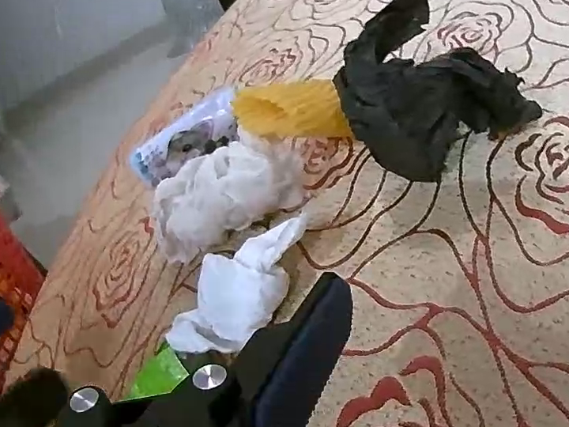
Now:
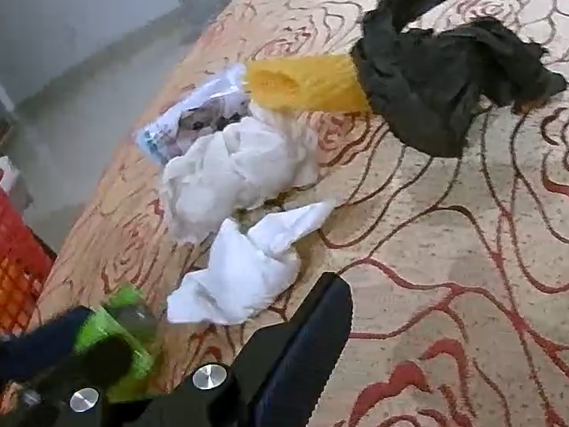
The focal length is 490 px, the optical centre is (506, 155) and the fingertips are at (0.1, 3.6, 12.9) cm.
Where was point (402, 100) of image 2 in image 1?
[383, 128]
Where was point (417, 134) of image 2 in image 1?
[397, 160]
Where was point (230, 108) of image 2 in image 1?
[218, 132]
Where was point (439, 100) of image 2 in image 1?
[419, 128]
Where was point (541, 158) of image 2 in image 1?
[516, 183]
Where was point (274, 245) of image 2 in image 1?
[265, 259]
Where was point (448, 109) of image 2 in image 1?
[427, 137]
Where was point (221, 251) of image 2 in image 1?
[213, 276]
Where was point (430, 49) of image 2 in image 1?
[410, 79]
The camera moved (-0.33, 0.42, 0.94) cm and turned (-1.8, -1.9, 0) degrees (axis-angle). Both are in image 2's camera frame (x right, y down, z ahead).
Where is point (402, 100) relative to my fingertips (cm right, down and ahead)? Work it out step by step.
Match in image 1: (383, 128)
Lens distortion: small
Without the rotation = (383, 128) rotated by (1.8, 1.9, 0) degrees = (400, 113)
Parallax in y = 113 − 100 = 13 px
Pixels from centre = 113 − 155 = -42 px
Depth = (focal length × move down − pixels from centre × move ahead) / parallax = (490 × 0.42 − (-42) × 0.94) / 13 = (205.8 − (-39.48)) / 13 = 245.28 / 13 = 18.9 cm
Right of the camera = (x − centre x) × depth / focal length = (402 − 506) × 18.9 / 490 = -4.0 cm
Down from the camera = (y − centre y) × depth / focal length = (100 − 155) × 18.9 / 490 = -2.1 cm
Offset = (right, down, depth) − fingertips = (-4.0, -2.1, 18.9) − (0.1, 3.6, 12.9) = (-4.1, -5.7, 6.0) cm
Would the fingertips close on that exact spot? no
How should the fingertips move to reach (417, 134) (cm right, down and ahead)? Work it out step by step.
Match in image 1: (397, 160)
Lens distortion: small
Without the rotation = (397, 160) rotated by (1.8, 1.9, 0) degrees = (414, 145)
Parallax in y = 145 − 134 = 11 px
Pixels from centre = 145 − 155 = -10 px
Depth = (focal length × move down − pixels from centre × move ahead) / parallax = (490 × 0.42 − (-10) × 0.94) / 11 = (205.8 − (-9.4)) / 11 = 215.2 / 11 = 19.6 cm
Right of the camera = (x − centre x) × depth / focal length = (417 − 506) × 19.6 / 490 = -3.6 cm
Down from the camera = (y − centre y) × depth / focal length = (134 − 155) × 19.6 / 490 = -0.8 cm
Offset = (right, down, depth) − fingertips = (-3.6, -0.8, 19.6) − (0.1, 3.6, 12.9) = (-3.7, -4.4, 6.7) cm
Would the fingertips close on that exact spot? no
